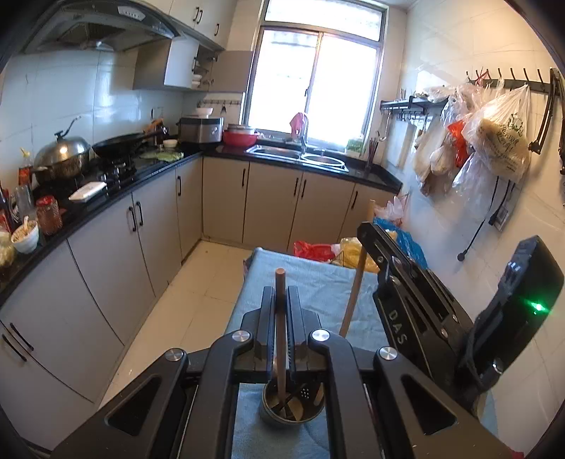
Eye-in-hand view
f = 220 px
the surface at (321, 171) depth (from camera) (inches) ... 55
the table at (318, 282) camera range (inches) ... 22
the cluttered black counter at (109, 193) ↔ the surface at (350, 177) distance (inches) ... 55
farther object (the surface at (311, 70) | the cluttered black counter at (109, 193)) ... surface at (311, 70)
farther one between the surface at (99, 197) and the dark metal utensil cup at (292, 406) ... surface at (99, 197)
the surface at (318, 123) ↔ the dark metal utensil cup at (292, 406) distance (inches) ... 81
